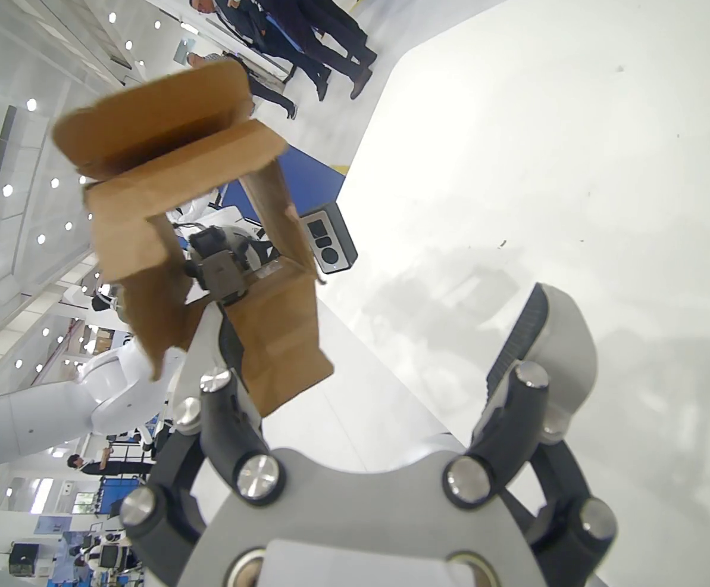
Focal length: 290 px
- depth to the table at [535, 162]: 310 millimetres
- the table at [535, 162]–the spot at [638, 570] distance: 359 millimetres
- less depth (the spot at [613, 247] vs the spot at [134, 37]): the spot at [613, 247]
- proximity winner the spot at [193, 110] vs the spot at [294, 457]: the spot at [294, 457]
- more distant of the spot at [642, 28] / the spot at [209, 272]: the spot at [642, 28]
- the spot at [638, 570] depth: 165 millimetres
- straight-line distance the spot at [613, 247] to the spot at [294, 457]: 295 millimetres
